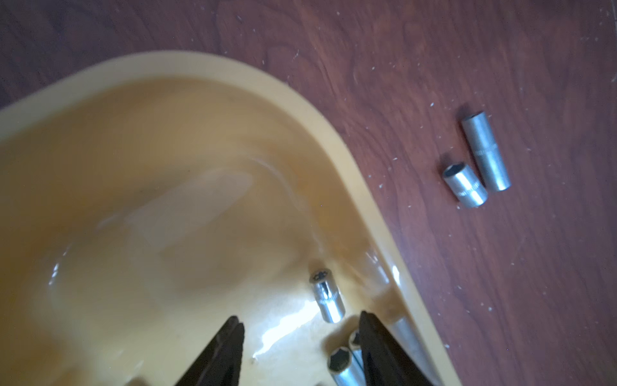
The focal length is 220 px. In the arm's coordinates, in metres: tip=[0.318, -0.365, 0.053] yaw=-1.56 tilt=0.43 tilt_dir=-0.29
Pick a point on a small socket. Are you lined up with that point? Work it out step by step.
Small socket: at (326, 296)
Spot straight below the gripper: (297, 281)
Error right in the image ≈ 0.016 m
Error up in the image ≈ -0.006 m
Image right, in the arm's axes = (cos(yaw), sin(yaw)) = (cos(-1.56), sin(-1.56)) = (0.011, -1.000)
Image up, in the arm's axes = (-sin(yaw), cos(yaw)) = (1.000, 0.011)
Move = error right × image right + error up × image up = 0.016 × (0.011, -1.000) + (-0.006) × (1.000, 0.011) = (-0.006, -0.016) m
Target = tip + move = (0.318, -0.365) + (-0.006, -0.016) = (0.312, -0.381) m
Distance to move = √((-0.006)² + (-0.016)²) = 0.017 m
Lined up (within 0.02 m)? 0.017 < 0.02, so yes
